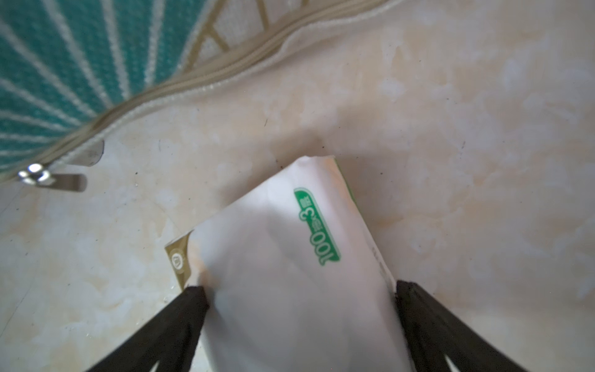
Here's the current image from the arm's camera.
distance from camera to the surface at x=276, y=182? It's 0.084 meters away.
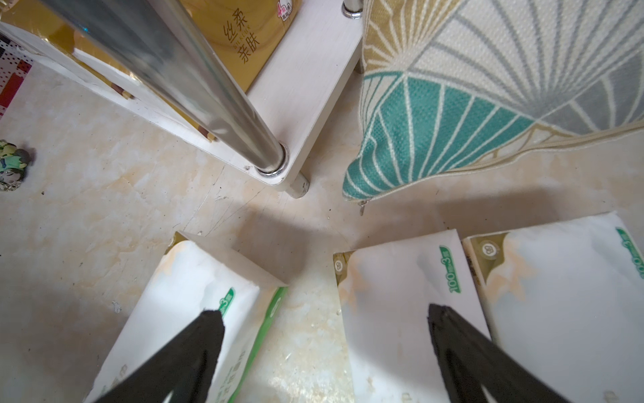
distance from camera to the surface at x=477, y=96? It's 0.104 meters away.
